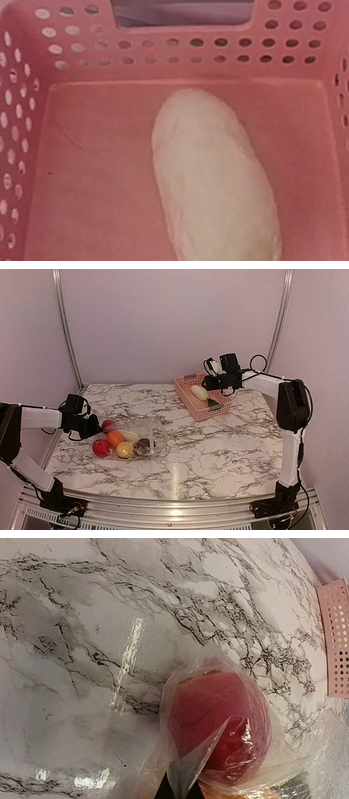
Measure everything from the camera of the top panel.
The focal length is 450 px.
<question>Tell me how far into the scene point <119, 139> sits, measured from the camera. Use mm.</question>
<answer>281 mm</answer>
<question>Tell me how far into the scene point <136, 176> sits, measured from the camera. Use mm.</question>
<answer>268 mm</answer>
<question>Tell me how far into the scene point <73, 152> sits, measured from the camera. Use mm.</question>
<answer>277 mm</answer>
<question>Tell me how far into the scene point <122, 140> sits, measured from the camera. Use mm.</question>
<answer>280 mm</answer>
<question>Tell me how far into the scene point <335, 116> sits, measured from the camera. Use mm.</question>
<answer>275 mm</answer>
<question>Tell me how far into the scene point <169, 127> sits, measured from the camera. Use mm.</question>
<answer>238 mm</answer>
